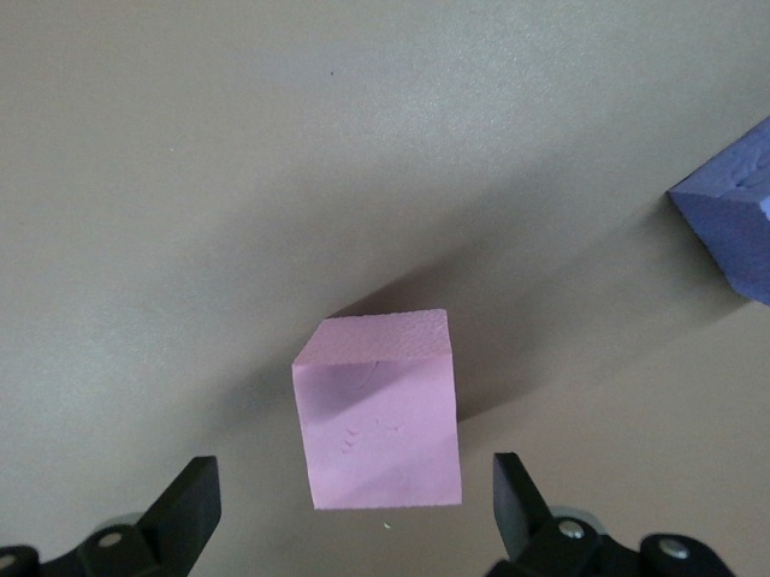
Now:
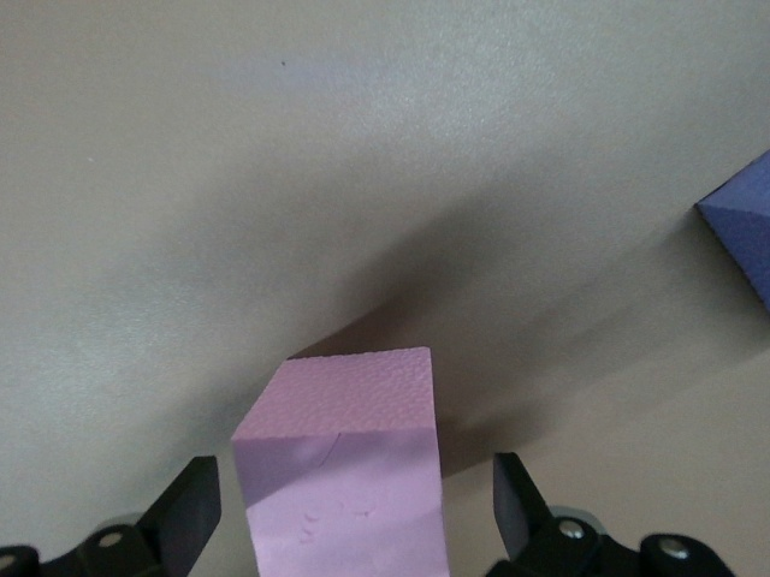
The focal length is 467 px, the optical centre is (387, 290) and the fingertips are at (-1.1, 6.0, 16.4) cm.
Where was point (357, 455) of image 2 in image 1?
[390, 380]
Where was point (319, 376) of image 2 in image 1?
[355, 329]
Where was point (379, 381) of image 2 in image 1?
[405, 330]
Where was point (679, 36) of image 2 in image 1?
[652, 54]
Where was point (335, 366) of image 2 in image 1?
[367, 322]
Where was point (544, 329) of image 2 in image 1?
[541, 296]
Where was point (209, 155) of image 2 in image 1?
[268, 149]
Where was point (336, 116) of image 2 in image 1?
[373, 115]
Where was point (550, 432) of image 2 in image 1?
[546, 383]
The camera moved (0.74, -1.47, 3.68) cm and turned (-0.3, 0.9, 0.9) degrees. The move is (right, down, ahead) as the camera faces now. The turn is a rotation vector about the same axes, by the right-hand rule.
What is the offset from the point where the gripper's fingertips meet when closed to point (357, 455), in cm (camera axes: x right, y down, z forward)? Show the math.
Match in image 1: (390, 380)
Lens distortion: small
Corrected for the turn = (390, 380) rotated by (0.3, -0.9, -0.9) degrees = (384, 377)
Parallax in y = 377 − 455 = -78 px
Pixels from centre = 377 − 290 = 87 px
Depth = (focal length × move down − pixels from centre × move ahead) / parallax = (467 × (-1.47) − 87 × 3.68) / (-78) = (-686.49 − 320.16) / (-78) = -1006.65 / (-78) = 12.9 cm
Right of the camera = (x − centre x) × depth / focal length = (357 − 387) × 12.9 / 467 = -0.8 cm
Down from the camera = (y − centre y) × depth / focal length = (455 − 290) × 12.9 / 467 = 4.6 cm
From the fingertips = (right, down, depth) − fingertips = (-0.8, 4.6, 12.9) − (-1.1, 6.0, 16.4) = (0.3, -1.4, -3.5) cm
Between the fingers? maybe
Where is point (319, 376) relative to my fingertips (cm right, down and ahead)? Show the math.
Match in image 1: (355, 329)
Lens distortion: small
Corrected for the turn = (355, 329) rotated by (0.3, -0.9, -0.9) degrees = (348, 327)
Parallax in y = 327 − 376 = -49 px
Pixels from centre = 327 − 290 = 37 px
Depth = (focal length × move down − pixels from centre × move ahead) / parallax = (467 × (-1.47) − 37 × 3.68) / (-49) = (-686.49 − 136.16) / (-49) = -822.65 / (-49) = 16.8 cm
Right of the camera = (x − centre x) × depth / focal length = (319 − 387) × 16.8 / 467 = -2.4 cm
Down from the camera = (y − centre y) × depth / focal length = (376 − 290) × 16.8 / 467 = 3.1 cm
From the fingertips = (right, down, depth) − fingertips = (-2.4, 3.1, 16.8) − (-1.1, 6.0, 16.4) = (-1.3, -2.9, 0.4) cm
Between the fingers? no
